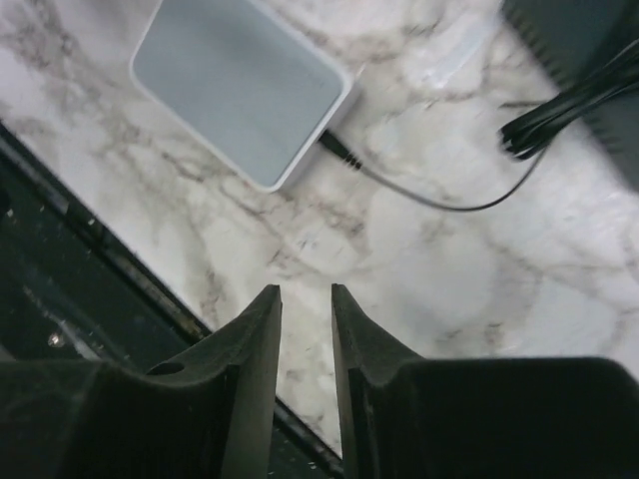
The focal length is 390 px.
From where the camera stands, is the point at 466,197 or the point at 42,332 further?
the point at 42,332

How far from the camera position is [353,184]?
203 mm

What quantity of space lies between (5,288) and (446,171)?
0.319m

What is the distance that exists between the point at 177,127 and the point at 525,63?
18.2cm

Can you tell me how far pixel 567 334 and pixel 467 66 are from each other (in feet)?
0.451

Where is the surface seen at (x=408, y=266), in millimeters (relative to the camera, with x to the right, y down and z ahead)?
(45, 13, 205)

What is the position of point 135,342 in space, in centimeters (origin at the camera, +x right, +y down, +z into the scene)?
(-12.9, 7.0, 26.9)

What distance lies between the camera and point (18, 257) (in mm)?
280

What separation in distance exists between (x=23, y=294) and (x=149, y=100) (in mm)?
179

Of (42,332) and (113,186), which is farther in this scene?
(42,332)

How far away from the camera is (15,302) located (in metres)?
0.287

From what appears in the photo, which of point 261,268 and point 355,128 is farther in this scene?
point 261,268

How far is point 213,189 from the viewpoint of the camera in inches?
8.91

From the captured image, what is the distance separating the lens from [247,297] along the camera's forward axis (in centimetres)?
23.6

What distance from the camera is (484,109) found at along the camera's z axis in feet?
0.589

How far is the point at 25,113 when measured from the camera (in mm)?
252

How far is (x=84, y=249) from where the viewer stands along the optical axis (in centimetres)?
26.6
